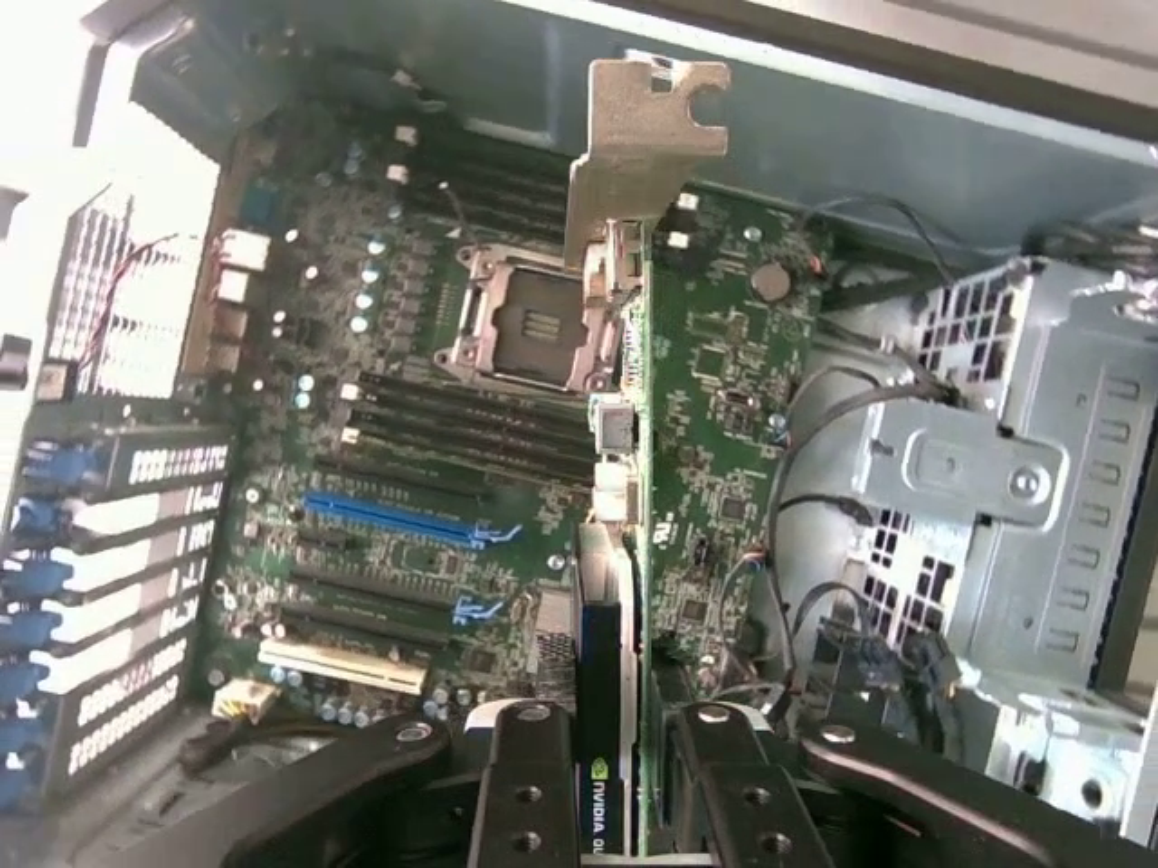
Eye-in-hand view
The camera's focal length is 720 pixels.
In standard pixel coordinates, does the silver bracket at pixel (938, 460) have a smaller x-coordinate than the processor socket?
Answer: No
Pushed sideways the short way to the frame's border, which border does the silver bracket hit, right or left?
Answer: Right
